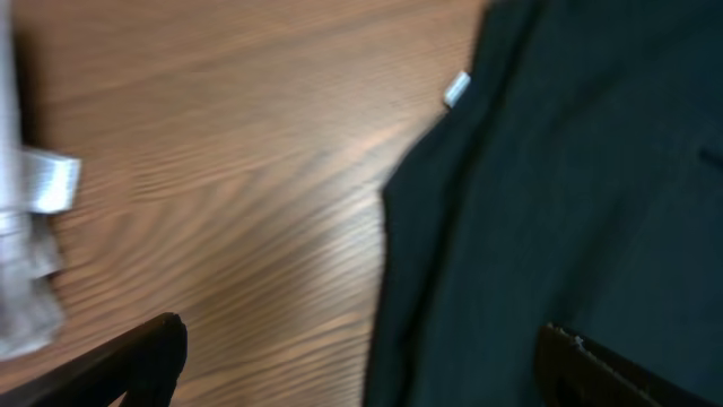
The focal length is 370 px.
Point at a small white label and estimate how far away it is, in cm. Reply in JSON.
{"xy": [455, 89], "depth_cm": 28.3}
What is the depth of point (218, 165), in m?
0.262
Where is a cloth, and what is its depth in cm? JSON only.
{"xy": [554, 193], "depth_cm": 28.4}
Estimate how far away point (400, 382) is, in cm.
25.9
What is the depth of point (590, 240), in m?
0.284
